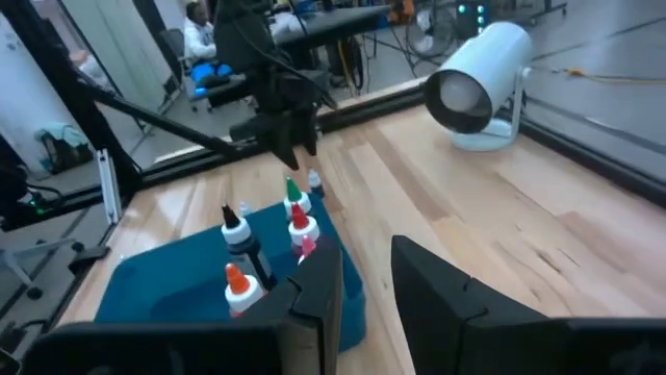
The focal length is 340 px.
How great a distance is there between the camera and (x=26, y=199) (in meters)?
0.707

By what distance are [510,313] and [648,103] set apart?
3.009 meters

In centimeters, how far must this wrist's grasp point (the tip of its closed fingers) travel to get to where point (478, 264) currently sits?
29.0

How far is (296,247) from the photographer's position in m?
0.325

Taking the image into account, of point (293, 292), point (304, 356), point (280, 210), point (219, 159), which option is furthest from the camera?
point (219, 159)

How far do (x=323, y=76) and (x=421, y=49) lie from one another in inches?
144.65

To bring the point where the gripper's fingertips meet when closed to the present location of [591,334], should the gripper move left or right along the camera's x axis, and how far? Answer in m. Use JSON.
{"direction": "right", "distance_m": 0.017}

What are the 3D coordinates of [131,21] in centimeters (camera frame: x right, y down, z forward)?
(-247.7, -206.8, 410.0)

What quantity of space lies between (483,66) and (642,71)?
3031 mm

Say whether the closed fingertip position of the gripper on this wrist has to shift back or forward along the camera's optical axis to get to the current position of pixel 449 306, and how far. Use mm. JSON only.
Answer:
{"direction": "back", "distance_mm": 45}

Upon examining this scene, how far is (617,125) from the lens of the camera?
6.858 feet

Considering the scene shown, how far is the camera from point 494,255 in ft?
1.178

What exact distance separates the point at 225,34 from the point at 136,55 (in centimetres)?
466.6

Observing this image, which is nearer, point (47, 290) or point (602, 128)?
point (47, 290)

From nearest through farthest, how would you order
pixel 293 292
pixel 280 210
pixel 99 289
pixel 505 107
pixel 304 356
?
pixel 304 356, pixel 293 292, pixel 280 210, pixel 99 289, pixel 505 107

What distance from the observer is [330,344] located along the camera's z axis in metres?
0.072

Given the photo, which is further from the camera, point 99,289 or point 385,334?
point 99,289

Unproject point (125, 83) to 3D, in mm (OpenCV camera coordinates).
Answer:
(-2490, -1271, 4003)

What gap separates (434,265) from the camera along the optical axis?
0.270 ft

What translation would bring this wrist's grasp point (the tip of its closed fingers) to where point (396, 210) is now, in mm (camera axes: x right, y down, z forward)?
(75, 9, 353)

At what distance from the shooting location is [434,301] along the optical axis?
0.071 meters

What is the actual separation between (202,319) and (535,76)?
135.62 inches

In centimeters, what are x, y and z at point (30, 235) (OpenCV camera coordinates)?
(-214.2, 32.0, 236.6)

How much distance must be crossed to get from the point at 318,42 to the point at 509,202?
37.52 inches

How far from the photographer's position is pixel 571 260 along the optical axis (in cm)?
33.2

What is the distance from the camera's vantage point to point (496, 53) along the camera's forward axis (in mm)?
464

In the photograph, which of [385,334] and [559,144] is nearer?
[385,334]
